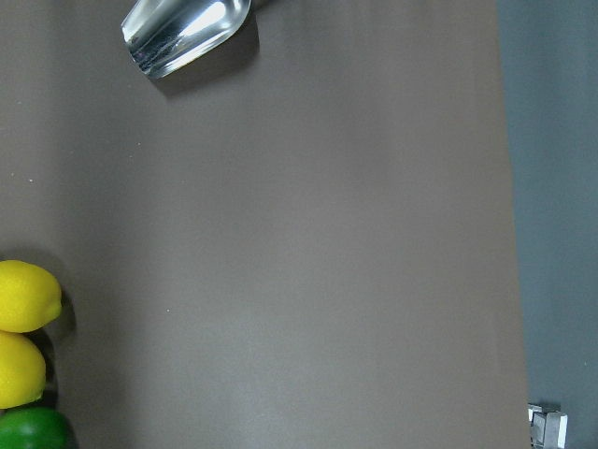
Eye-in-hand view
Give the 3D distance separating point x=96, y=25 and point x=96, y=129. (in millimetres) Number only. 112
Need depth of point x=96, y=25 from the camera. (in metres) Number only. 0.460
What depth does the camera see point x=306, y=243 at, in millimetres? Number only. 471
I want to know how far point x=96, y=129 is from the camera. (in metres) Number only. 0.458
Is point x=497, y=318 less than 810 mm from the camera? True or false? True.
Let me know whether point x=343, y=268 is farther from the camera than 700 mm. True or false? False.
